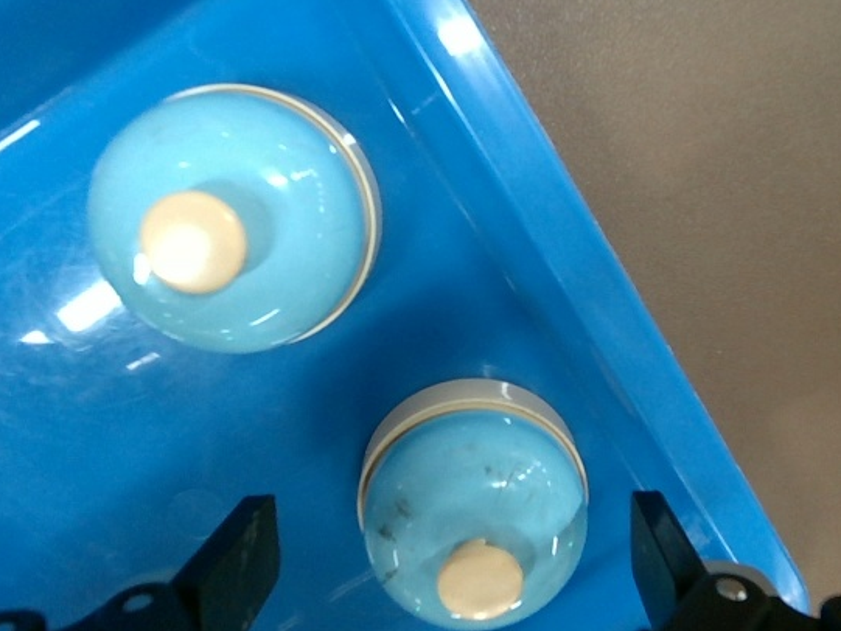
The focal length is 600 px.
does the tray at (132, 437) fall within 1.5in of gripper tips No.
